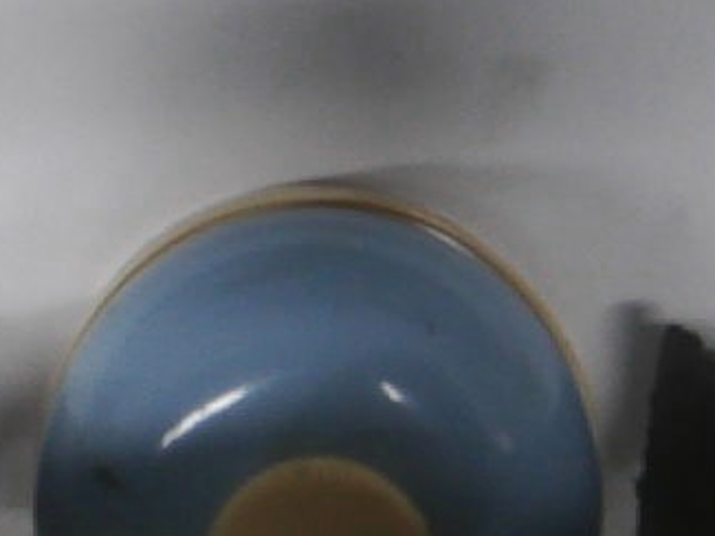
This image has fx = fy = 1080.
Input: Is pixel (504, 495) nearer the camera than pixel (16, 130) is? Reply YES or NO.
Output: YES
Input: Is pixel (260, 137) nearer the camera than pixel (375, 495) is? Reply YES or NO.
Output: NO
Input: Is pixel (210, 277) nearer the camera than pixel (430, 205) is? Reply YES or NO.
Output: YES
